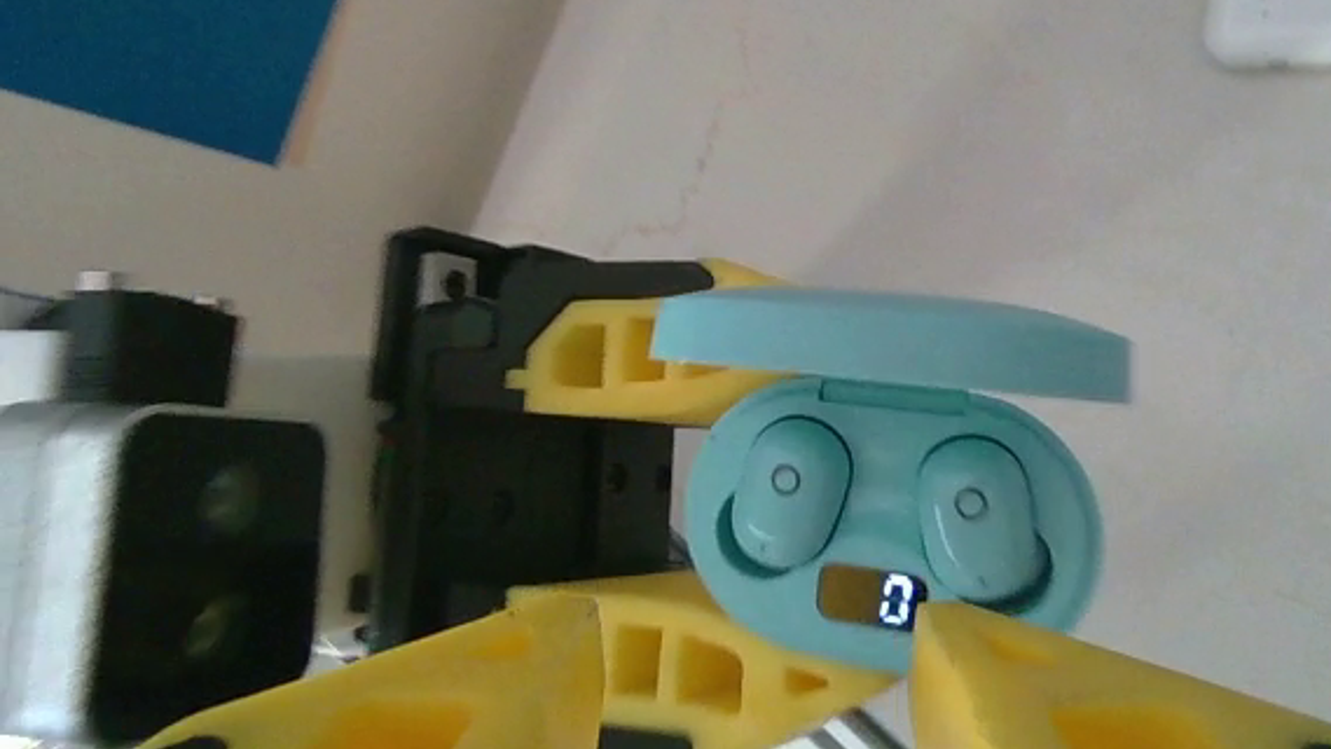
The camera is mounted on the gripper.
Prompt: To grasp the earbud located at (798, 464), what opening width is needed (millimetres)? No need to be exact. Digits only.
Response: 15

